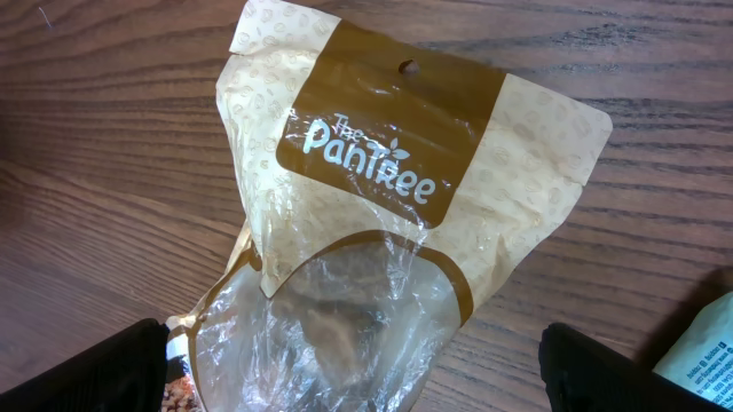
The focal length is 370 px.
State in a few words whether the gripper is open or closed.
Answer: Open
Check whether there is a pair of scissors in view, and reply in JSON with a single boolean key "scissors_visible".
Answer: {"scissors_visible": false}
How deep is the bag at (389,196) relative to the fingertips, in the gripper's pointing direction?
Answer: 0.059 m.
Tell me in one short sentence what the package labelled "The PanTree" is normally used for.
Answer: It is normally used for storing and selling food such as nuts or dried snacks.
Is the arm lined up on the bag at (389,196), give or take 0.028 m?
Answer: Yes.
